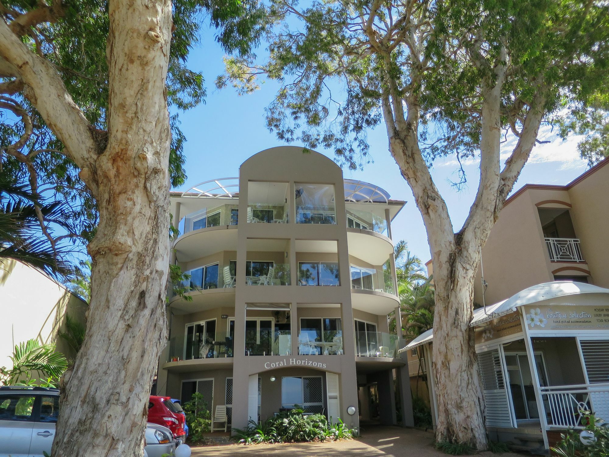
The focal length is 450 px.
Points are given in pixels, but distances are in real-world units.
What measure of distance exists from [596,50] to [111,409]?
48.5 feet

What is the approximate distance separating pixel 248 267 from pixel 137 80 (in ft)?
52.5

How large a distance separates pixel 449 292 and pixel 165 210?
9646mm

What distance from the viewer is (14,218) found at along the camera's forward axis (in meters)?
5.77

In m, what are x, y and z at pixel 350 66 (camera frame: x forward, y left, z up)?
(15.88, -1.62, 5.65)

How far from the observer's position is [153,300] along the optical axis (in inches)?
159

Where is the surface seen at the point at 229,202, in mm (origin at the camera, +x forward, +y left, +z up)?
(21688, 3570, 1243)

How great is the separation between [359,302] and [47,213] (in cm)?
1556

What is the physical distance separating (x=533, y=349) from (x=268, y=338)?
9.21 metres

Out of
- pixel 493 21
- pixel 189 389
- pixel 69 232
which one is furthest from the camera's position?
pixel 189 389

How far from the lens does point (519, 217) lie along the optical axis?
18.4 meters

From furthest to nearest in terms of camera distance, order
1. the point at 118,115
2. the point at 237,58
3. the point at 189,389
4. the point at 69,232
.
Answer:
1. the point at 189,389
2. the point at 237,58
3. the point at 69,232
4. the point at 118,115

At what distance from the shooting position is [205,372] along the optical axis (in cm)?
1962

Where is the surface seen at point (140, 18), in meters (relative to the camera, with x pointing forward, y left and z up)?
(4.61, 1.66, 2.13)

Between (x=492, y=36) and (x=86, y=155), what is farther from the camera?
(x=492, y=36)

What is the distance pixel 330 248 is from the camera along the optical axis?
20391 millimetres

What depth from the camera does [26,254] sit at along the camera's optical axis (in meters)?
5.85

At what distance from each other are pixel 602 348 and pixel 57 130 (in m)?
13.0

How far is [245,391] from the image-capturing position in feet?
53.1

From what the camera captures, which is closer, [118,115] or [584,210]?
[118,115]

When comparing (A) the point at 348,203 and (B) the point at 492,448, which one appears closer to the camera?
(B) the point at 492,448

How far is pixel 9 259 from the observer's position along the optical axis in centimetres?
992

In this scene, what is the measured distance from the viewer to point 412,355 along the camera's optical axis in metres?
25.7
